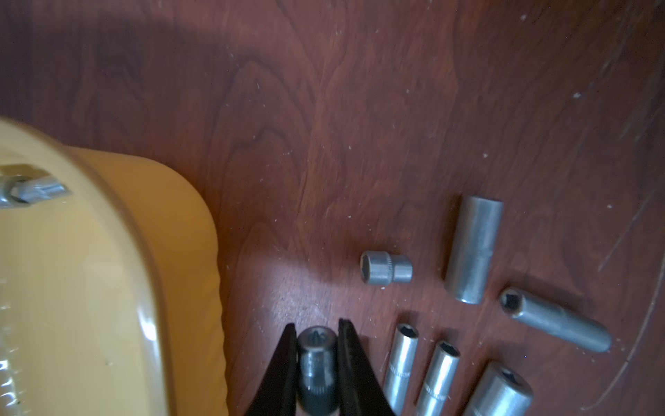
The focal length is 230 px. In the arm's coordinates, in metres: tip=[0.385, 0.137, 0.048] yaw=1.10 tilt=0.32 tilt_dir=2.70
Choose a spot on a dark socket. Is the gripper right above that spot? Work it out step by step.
Dark socket: pixel (319, 351)
Going straight down, the gripper lands at: (324, 338)
Gap right in the picture ~ -0.002 m
Gap up in the picture ~ 0.009 m (measured parallel to the ground, though from here the point appears below the landing spot)
Picture right, in the arm's axes = (cos(yaw), sin(yaw)) = (cos(1.10), sin(1.10)) = (0.454, 0.891)
Picture up, in the arm's axes = (-sin(yaw), cos(yaw)) = (-0.891, 0.454)
Move = gap right * picture right + gap up * picture up = -0.002 * (0.454, 0.891) + 0.009 * (-0.891, 0.454) = (-0.009, 0.002) m
Target = tip + move = (0.385, 0.137) + (-0.009, 0.002) = (0.376, 0.139) m
Length of the move = sqrt((-0.009)**2 + 0.002**2) = 0.009 m
Lined up (within 0.02 m)? 0.009 < 0.02, so yes
